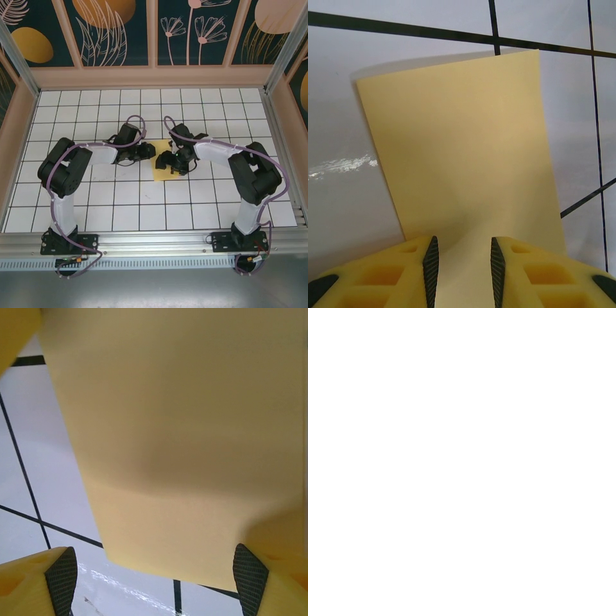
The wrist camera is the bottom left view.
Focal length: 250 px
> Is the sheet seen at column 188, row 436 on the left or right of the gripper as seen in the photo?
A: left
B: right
B
